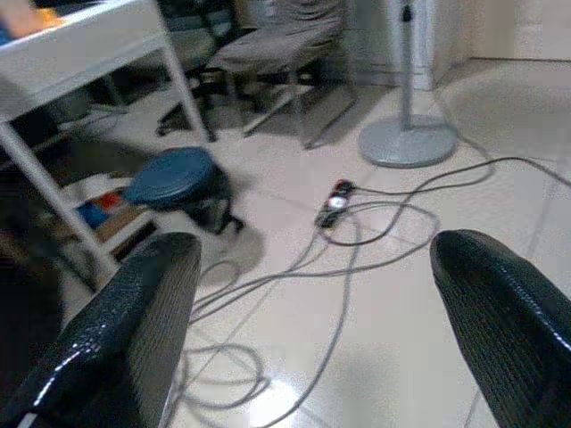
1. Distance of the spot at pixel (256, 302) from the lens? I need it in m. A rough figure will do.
Close to 1.03m.
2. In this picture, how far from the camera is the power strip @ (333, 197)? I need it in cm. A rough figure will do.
It's about 124cm away.
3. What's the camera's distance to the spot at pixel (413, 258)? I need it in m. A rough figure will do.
I'd say 1.02m.
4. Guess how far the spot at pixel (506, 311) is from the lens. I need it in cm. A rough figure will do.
The camera is 7cm from the spot at pixel (506, 311).
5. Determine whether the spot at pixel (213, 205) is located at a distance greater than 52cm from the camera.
Yes
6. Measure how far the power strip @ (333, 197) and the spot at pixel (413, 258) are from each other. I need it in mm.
About 346mm.
